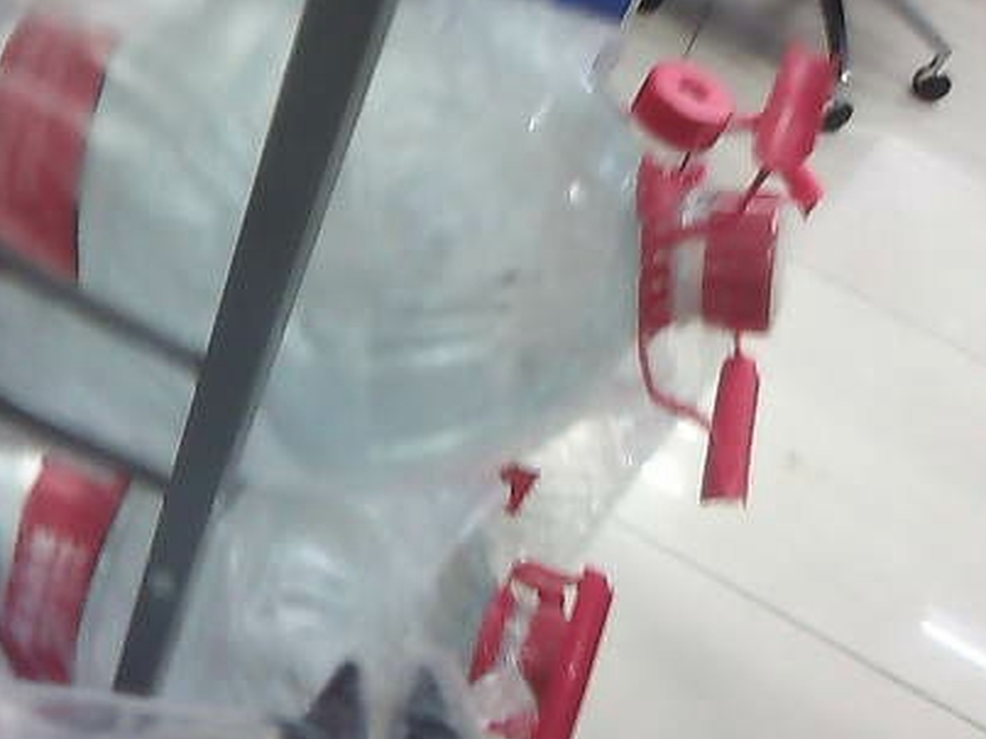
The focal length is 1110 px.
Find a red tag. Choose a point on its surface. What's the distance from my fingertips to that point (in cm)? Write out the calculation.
Where the fingertips would meet: pixel (374, 698), depth ≈ 9.5 cm
Red tag: pixel (74, 505), depth ≈ 63.5 cm
Forward = object depth - fingertip depth = 63.5 - 9.5 = 54.0 cm
Right of the fingertips ≈ -22.4 cm
Down from the fingertips ≈ 10.6 cm
Distance = √(forward² + right² + down²) = √(54.0² + (-22.4)² + 10.6²) = 59.4 cm
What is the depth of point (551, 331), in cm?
45.4
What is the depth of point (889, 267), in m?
1.597
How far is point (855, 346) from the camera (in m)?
1.439
